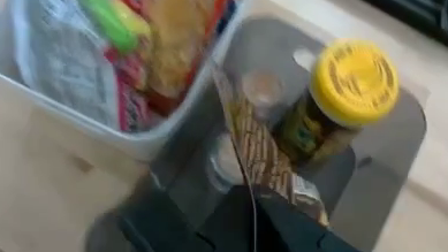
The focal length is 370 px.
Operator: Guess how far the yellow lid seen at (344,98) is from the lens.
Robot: ~199 mm.
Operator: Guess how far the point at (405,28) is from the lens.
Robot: ~367 mm.
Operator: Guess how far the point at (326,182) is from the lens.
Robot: ~301 mm.
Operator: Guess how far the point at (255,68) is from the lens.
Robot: ~271 mm.
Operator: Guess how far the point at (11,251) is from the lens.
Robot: ~264 mm.
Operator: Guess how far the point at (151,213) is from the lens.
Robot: ~199 mm.
